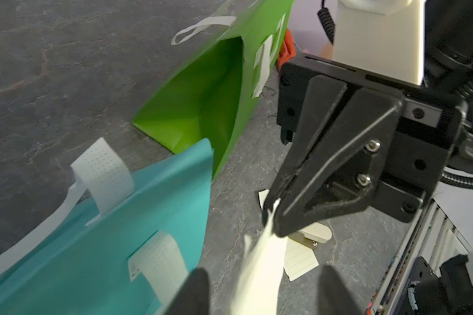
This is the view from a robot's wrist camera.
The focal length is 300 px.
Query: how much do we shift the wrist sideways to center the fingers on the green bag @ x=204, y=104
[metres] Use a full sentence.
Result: With respect to the gripper tips, the lateral displacement of the green bag @ x=204, y=104 is 0.075 metres left.
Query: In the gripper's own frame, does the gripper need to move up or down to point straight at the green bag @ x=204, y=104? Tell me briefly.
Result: Move the gripper down.
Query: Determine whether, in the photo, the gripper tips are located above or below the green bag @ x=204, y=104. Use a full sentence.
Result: In the photo, the gripper tips are below the green bag @ x=204, y=104.
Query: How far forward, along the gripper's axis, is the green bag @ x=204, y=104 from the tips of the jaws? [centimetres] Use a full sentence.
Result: The along-axis distance from the fingertips to the green bag @ x=204, y=104 works out to 32.8 centimetres.
